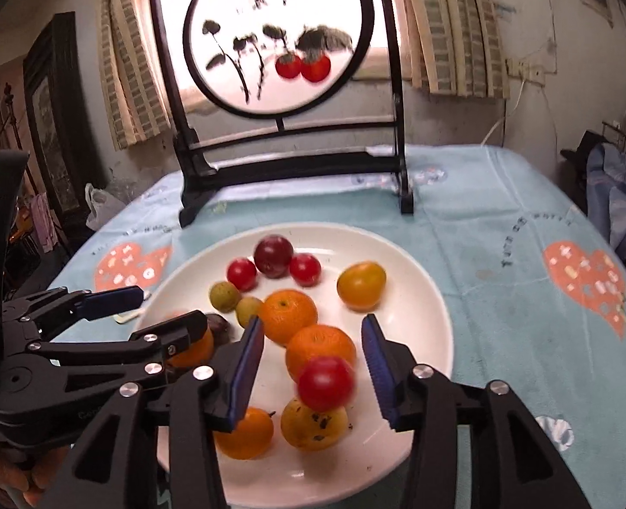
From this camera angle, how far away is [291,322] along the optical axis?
185 millimetres

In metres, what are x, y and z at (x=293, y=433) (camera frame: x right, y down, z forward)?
(-0.011, 0.099, 0.123)

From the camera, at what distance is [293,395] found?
6.56 inches

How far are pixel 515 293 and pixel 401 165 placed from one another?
22.0 centimetres

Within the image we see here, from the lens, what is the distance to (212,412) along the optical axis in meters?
0.063

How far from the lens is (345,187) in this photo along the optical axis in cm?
40.8

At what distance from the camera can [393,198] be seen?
364 mm

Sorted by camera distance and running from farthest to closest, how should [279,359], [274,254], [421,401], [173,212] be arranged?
[173,212] > [274,254] > [279,359] > [421,401]

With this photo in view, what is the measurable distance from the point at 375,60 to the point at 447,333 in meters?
0.934

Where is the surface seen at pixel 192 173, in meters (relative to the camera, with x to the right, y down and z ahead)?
(-0.208, -0.139, 0.411)

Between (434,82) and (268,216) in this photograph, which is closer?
(268,216)

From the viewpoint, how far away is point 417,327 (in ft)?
0.598

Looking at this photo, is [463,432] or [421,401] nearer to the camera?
[421,401]

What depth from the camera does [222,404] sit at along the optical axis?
6.6 cm

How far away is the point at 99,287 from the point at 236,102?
34.4 centimetres

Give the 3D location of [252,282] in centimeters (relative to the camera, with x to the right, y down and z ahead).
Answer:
(-5.7, 2.6, 24.7)

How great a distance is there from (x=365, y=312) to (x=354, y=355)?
6.3 centimetres

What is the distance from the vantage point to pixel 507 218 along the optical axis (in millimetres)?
268

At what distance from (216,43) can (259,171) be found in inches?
8.94

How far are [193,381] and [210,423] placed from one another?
0.049ft

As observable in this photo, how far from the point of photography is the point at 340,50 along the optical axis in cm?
25.7

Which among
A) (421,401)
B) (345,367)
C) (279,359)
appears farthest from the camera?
(279,359)

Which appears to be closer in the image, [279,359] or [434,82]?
[279,359]
